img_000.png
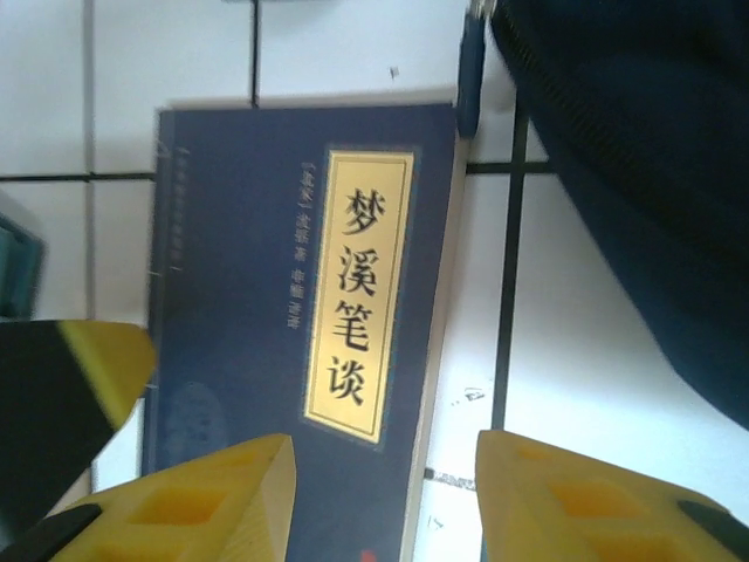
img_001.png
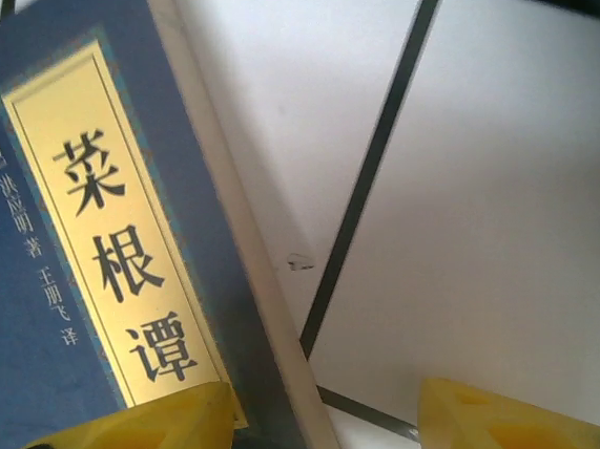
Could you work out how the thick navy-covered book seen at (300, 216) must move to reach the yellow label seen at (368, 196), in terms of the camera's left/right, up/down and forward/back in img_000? Right: 2.4 cm / up: 0.5 cm / back: 1.1 cm.
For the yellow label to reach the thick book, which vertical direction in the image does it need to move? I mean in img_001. Down.
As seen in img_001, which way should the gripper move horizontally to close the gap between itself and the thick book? Left.
